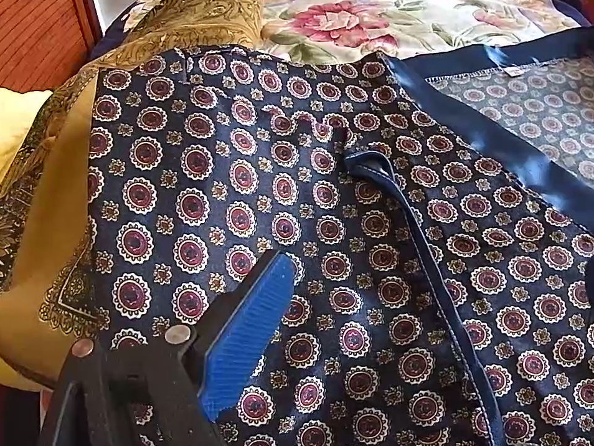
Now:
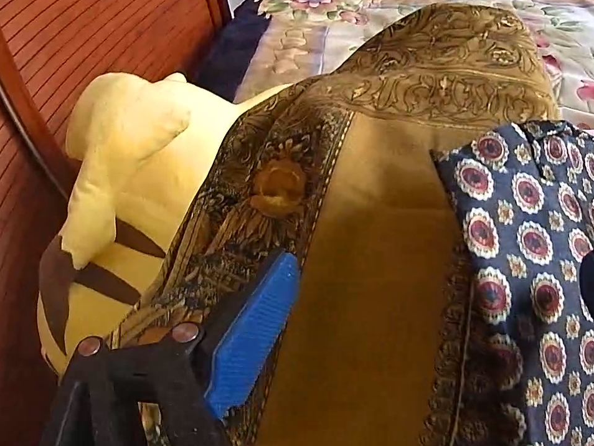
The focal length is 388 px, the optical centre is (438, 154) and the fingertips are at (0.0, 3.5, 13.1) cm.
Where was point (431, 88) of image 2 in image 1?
[154, 43]
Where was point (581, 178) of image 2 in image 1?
[249, 88]
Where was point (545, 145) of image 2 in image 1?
[200, 60]
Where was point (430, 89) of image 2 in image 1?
[153, 43]
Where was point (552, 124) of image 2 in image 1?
[218, 47]
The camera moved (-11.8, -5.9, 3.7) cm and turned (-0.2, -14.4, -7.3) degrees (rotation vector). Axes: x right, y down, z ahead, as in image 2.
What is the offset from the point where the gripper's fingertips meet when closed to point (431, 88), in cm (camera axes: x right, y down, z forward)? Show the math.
Match in image 1: (154, 43)
Lens distortion: too large to triangulate
Depth by eye ≈ 19.8 cm
Right of the camera = (x - centre x) · depth / focal length = (431 - 438) · 19.8 / 388 = -0.4 cm
Down from the camera = (y - centre y) · depth / focal length = (88 - 154) · 19.8 / 388 = -3.4 cm
From the fingertips = (right, down, depth) - fingertips = (-0.4, -3.4, 19.8) - (0.0, 3.5, 13.1) = (-0.4, -6.9, 6.7) cm
Is that point where the fingertips would close? no
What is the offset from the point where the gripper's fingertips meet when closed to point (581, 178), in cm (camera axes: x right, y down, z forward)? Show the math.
Match in image 1: (249, 88)
Lens distortion: too large to triangulate
Depth by eye ≈ 17.9 cm
Right of the camera ≈ 7.0 cm
Down from the camera ≈ 1.2 cm
From the fingertips = (right, down, depth) - fingertips = (7.0, 1.2, 17.9) - (0.0, 3.5, 13.1) = (7.0, -2.3, 4.8) cm
Is that point where the fingertips would close? no
